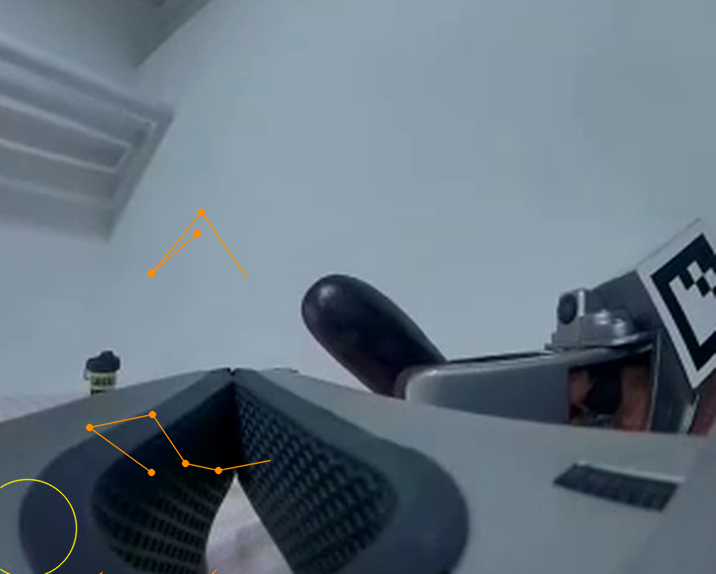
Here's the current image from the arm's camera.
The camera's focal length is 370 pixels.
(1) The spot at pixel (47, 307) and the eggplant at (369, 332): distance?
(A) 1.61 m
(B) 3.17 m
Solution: A
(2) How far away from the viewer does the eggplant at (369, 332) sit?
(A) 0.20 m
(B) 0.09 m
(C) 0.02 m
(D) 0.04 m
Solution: A
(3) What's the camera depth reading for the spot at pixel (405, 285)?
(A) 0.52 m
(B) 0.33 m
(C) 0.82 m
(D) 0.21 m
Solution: C
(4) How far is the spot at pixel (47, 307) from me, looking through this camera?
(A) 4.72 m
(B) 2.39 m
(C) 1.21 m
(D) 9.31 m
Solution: C
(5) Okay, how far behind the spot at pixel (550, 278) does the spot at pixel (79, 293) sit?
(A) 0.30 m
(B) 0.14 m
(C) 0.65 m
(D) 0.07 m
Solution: C
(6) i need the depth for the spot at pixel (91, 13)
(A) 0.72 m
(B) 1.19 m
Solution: B
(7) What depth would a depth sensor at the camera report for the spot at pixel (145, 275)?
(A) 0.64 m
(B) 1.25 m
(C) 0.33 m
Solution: B
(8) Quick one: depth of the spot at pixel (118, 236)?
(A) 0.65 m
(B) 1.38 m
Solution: B
